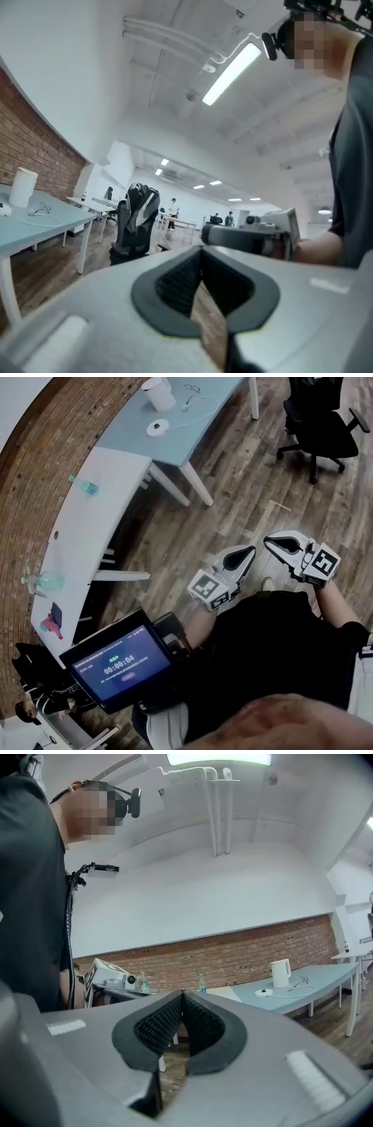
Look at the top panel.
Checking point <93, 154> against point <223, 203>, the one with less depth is point <93, 154>.
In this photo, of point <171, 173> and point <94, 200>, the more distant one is point <171, 173>.
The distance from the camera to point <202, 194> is 506 cm.
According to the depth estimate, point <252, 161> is 356 cm from the camera.
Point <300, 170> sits 343 cm from the camera.
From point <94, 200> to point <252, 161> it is 480 cm.
